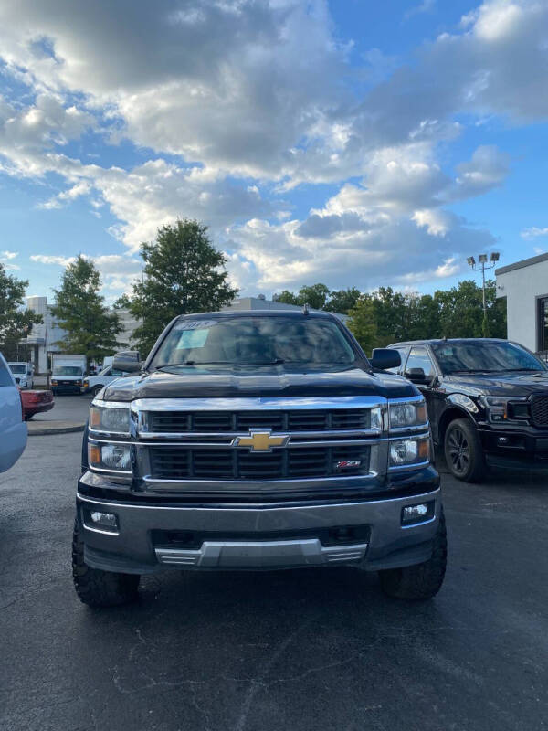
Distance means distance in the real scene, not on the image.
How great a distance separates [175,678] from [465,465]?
525cm

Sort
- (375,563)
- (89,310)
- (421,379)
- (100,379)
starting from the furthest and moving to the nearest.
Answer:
(89,310) > (100,379) > (421,379) > (375,563)

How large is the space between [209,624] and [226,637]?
19 centimetres

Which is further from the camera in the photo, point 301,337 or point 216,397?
point 301,337

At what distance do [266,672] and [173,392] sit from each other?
144 centimetres

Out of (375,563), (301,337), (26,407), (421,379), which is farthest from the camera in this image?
(26,407)

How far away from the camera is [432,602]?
11.3 ft

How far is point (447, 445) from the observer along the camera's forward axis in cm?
745

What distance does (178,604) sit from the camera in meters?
3.44

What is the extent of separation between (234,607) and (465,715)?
1.47 metres

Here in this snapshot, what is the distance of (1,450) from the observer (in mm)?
5266

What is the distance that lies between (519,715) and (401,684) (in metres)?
0.49

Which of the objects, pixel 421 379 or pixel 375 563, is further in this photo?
pixel 421 379

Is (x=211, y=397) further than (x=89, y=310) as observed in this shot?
No

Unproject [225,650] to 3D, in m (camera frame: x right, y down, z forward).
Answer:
(-0.25, 1.45, 2.87)

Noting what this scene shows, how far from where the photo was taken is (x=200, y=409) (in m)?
2.88

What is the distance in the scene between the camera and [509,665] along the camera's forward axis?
2.73 metres

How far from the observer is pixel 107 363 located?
3869 centimetres

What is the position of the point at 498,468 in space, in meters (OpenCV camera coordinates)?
(3.26, 1.50, 8.20)

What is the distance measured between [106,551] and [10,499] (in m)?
4.08

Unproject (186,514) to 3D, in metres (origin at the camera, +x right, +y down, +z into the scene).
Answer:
(-0.43, 0.73, 2.75)

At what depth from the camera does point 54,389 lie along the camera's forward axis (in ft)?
111

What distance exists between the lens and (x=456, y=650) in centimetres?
286
